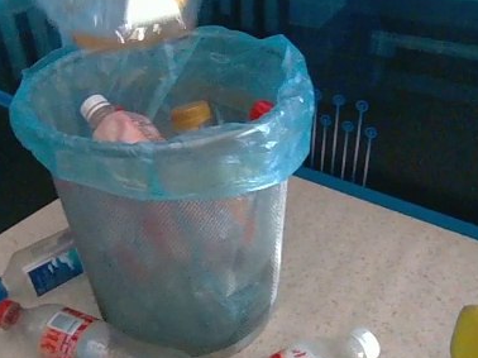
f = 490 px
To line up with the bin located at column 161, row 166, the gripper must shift left.
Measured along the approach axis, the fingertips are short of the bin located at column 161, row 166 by 23.6 cm.
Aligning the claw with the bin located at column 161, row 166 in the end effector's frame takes 3.2 cm left and 9.5 cm down.
